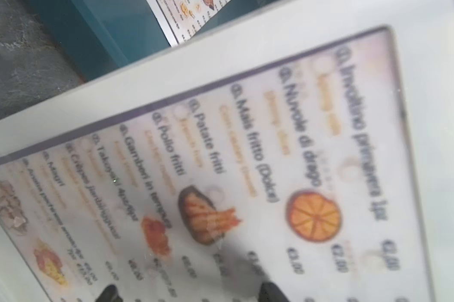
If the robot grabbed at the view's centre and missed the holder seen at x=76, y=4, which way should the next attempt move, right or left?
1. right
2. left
2. left
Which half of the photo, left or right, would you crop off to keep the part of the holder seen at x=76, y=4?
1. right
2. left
1. right
